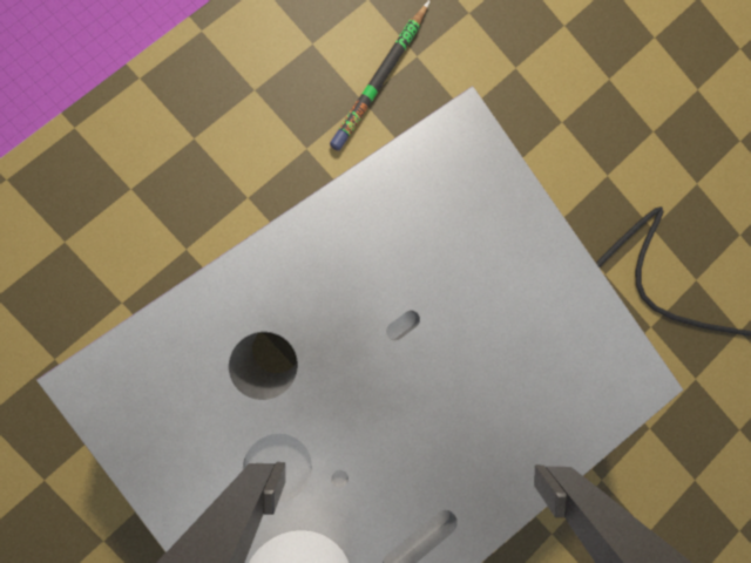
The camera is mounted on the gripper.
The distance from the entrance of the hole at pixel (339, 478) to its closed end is 0.4 cm.
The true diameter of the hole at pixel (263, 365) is 2.8 cm.
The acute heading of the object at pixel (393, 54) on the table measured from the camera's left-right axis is 58 degrees.
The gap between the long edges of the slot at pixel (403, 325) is 0.8 cm.
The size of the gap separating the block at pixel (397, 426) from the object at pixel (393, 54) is 2.7 cm.
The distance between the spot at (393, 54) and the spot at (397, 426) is 21.5 cm.
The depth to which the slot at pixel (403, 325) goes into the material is 1.0 cm.
